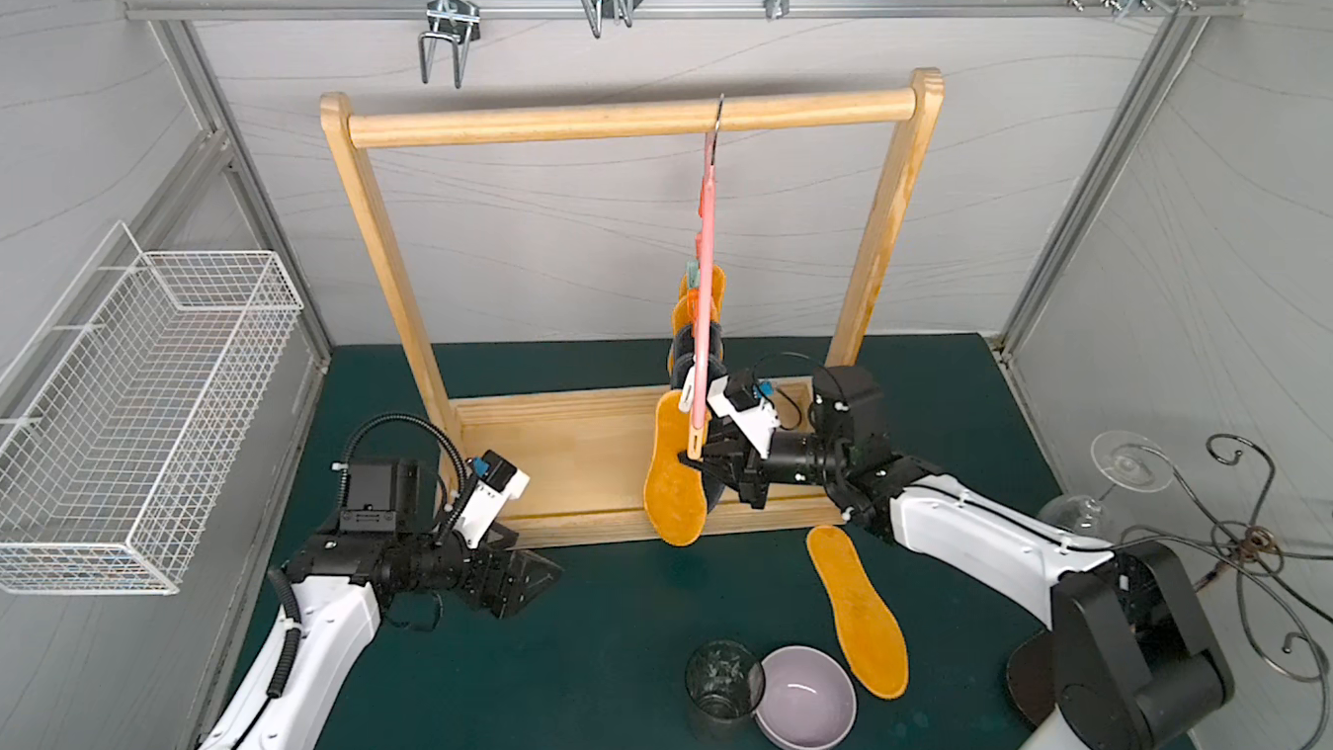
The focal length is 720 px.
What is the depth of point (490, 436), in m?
1.093
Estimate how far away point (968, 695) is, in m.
0.867
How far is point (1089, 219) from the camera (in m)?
1.060
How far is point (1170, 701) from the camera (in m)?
0.472
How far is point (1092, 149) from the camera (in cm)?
100.7
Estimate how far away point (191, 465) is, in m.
0.628
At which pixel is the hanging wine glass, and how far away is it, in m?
(1130, 460), 0.680 m
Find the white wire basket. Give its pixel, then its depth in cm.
(169, 361), 77.6 cm
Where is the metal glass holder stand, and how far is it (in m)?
(1259, 557), 0.633 m
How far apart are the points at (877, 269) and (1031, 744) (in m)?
0.473
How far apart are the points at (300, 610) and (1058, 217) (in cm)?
113.5
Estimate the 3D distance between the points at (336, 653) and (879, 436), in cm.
51.0
